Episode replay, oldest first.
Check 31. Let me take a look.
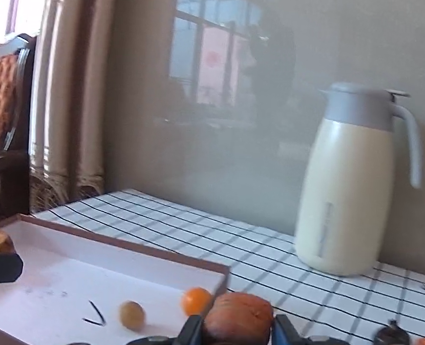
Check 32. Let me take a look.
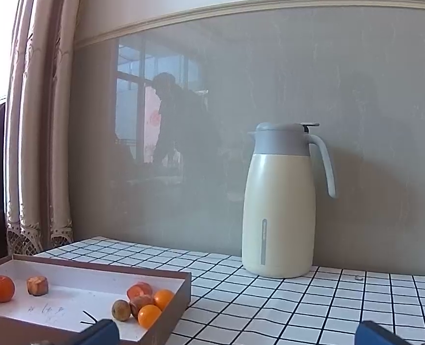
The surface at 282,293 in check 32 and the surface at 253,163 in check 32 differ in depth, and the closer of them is the surface at 282,293 in check 32.
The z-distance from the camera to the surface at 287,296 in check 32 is 538 millimeters.
